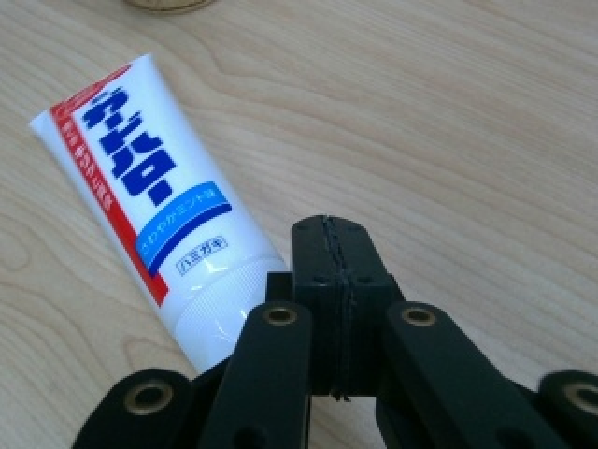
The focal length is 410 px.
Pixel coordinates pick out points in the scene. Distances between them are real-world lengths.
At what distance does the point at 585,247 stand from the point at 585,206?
0.056 feet

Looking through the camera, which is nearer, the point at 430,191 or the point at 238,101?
the point at 430,191

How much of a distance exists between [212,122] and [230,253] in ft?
0.256

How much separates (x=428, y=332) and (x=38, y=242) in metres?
0.154

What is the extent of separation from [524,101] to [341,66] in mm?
81

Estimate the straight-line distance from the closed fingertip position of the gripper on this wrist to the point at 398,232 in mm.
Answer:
50

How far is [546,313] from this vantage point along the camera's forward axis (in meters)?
0.136

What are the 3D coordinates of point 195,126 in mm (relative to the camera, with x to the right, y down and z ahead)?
(-46, -44, 179)

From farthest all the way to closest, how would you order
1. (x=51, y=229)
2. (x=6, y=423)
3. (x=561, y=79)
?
(x=561, y=79) → (x=51, y=229) → (x=6, y=423)

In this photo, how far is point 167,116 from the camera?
153mm

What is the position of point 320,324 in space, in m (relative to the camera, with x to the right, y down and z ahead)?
(0.004, 0.019, 0.077)

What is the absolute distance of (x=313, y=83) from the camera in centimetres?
18.7

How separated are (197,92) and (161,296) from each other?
102mm

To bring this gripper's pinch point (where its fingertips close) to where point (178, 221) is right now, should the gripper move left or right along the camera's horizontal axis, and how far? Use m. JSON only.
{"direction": "left", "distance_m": 0.046}

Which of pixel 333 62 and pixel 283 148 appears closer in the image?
pixel 283 148

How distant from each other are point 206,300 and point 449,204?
9.8 cm

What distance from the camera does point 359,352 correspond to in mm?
77

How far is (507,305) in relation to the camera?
0.454 feet

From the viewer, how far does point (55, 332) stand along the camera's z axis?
14.1cm

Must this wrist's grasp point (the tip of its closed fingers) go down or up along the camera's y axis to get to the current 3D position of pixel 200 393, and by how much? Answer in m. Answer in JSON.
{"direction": "down", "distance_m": 0.018}

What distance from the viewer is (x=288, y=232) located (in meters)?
0.154

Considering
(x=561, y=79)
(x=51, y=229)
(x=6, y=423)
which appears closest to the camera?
(x=6, y=423)

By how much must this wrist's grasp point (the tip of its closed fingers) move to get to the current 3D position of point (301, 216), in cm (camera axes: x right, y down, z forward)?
(-0.5, -1.0, 4.4)

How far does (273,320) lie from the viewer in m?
0.070

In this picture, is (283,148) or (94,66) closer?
(283,148)

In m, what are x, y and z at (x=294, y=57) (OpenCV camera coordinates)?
(-0.002, -0.080, 0.194)

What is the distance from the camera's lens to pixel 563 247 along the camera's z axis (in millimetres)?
146
